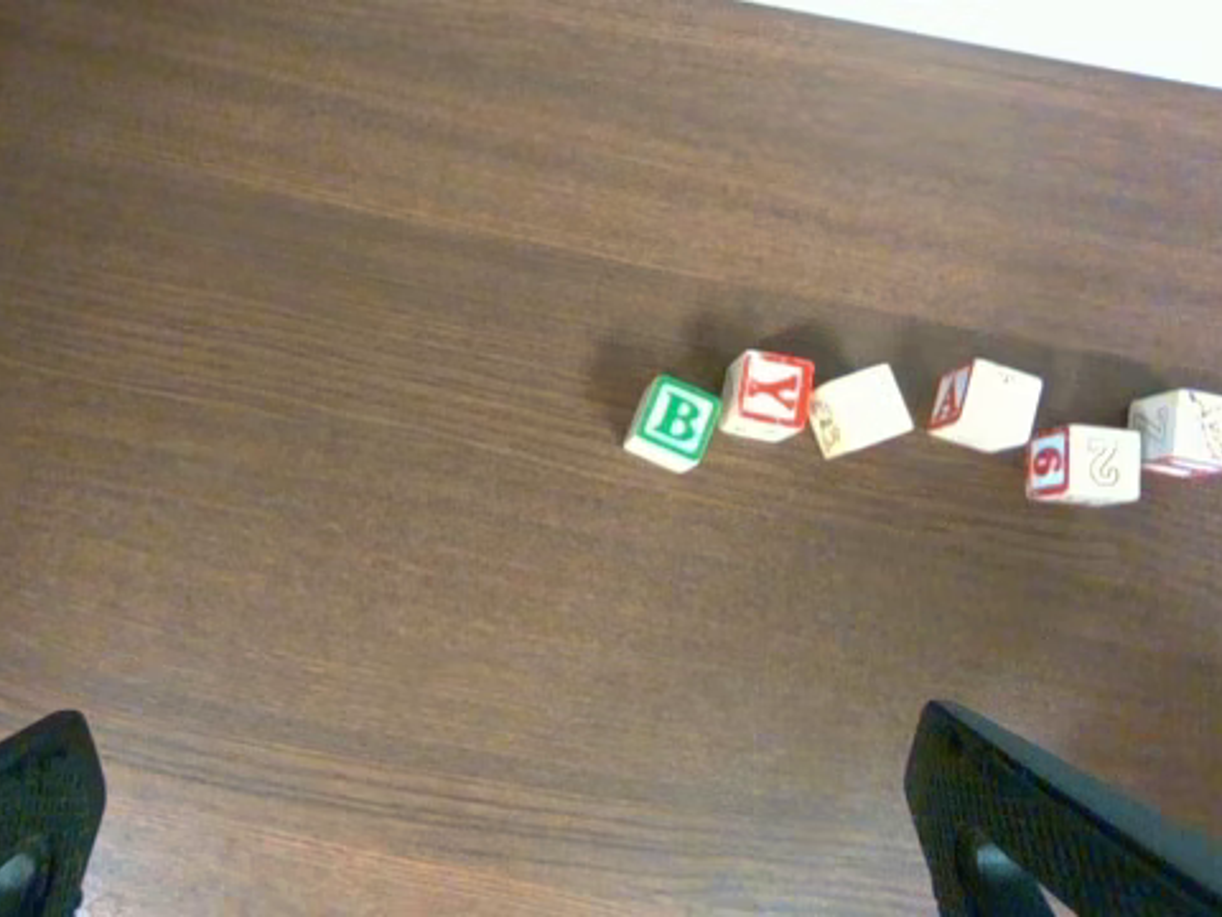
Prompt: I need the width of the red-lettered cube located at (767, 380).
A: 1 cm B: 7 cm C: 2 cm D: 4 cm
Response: D

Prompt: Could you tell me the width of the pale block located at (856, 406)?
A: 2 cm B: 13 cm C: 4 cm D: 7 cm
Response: C

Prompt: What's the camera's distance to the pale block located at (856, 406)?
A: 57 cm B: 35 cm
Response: B

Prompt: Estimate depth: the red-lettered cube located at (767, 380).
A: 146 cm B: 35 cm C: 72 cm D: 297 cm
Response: B

